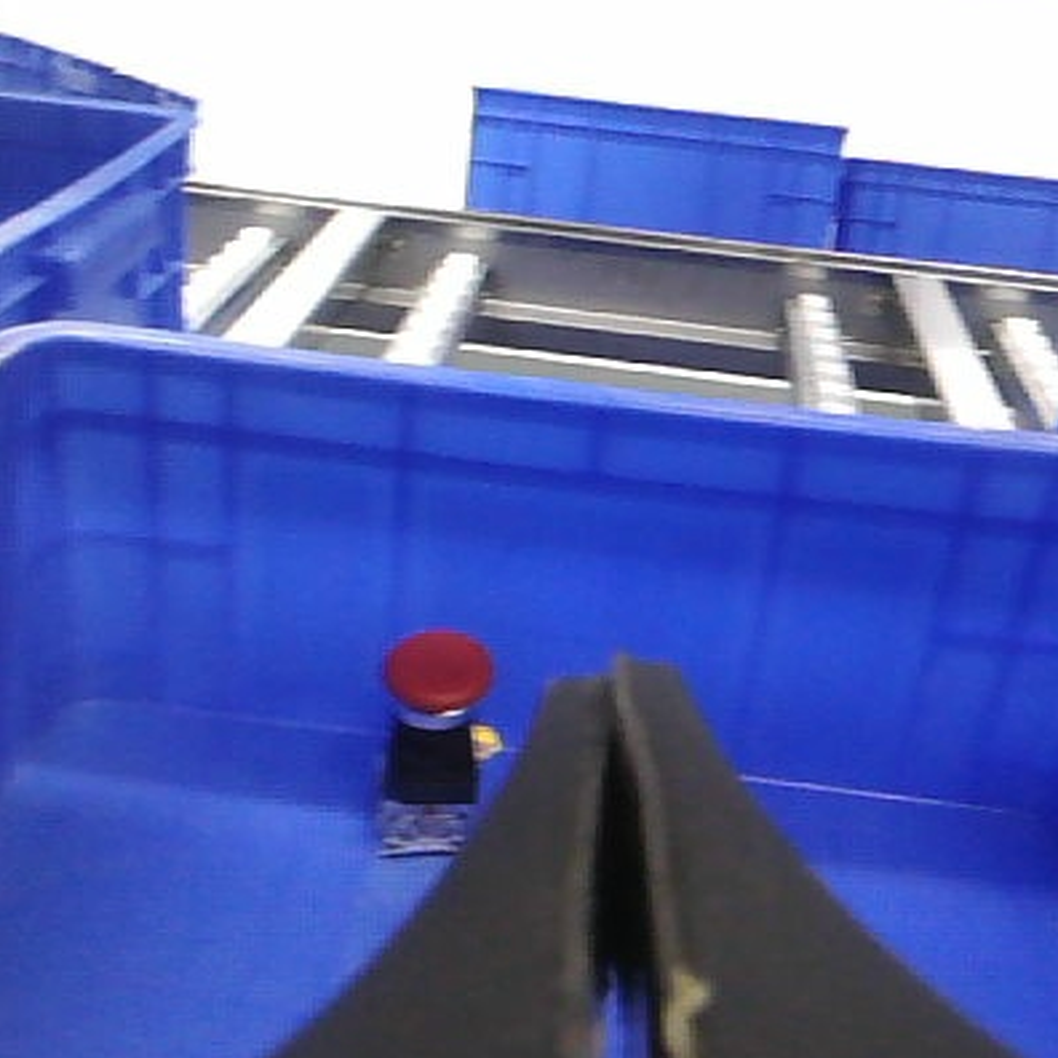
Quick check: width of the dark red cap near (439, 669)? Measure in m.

Something like 0.036 m.

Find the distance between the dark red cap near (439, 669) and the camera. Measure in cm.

The dark red cap near (439, 669) sits about 44.0 cm away.

